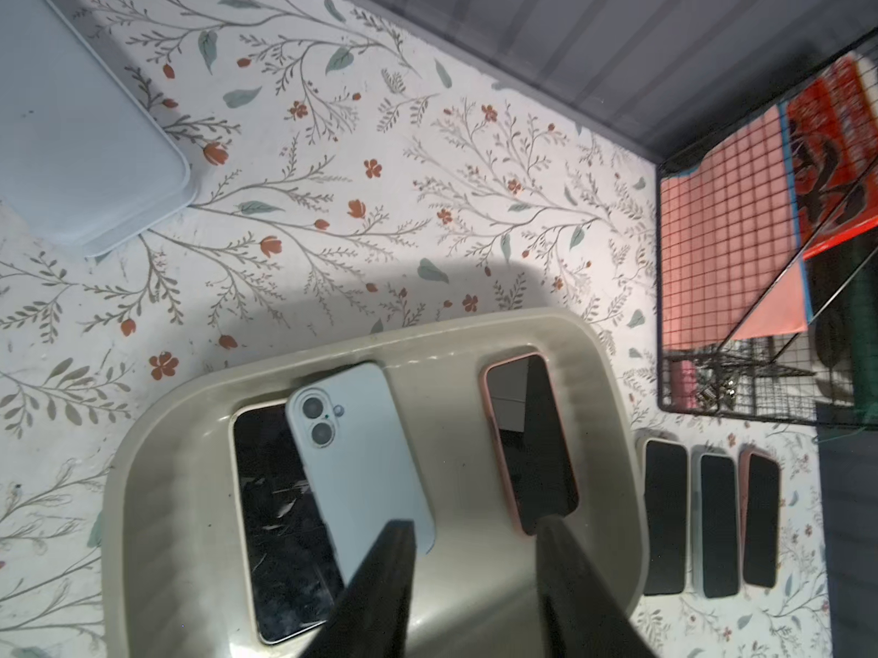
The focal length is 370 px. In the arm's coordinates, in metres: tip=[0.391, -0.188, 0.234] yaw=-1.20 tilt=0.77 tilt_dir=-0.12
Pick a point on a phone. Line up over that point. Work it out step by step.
Phone: at (344, 419)
Going straight down, the gripper lands at: (355, 452)
Error right in the image ≈ -0.010 m
Error up in the image ≈ 0.023 m
Image right, in the arm's axes = (cos(yaw), sin(yaw)) = (cos(-1.20), sin(-1.20)) = (0.362, -0.932)
Image up, in the arm's axes = (-sin(yaw), cos(yaw)) = (0.932, 0.362)
Move = error right * image right + error up * image up = -0.010 * (0.362, -0.932) + 0.023 * (0.932, 0.362) = (0.018, 0.018) m
Target = tip + move = (0.391, -0.188) + (0.018, 0.018) = (0.409, -0.170) m
Length of the move = sqrt(0.018^2 + 0.018^2) = 0.025 m
Already lined up (within 0.02 m)? 0.025 >= 0.02, so no
